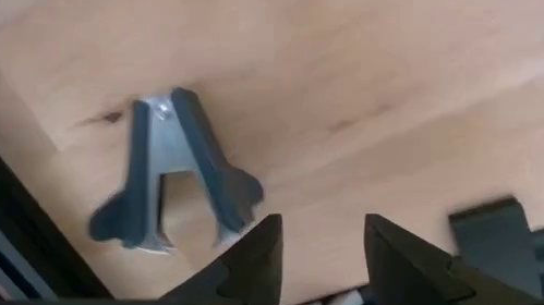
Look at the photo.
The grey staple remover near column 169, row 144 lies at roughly 0.129m from the camera.
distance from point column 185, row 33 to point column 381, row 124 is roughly 0.081m
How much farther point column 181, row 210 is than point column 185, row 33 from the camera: 0.034m.
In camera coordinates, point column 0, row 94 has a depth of 0.157m.
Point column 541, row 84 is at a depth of 0.119m.
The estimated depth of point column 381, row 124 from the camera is 0.135m.
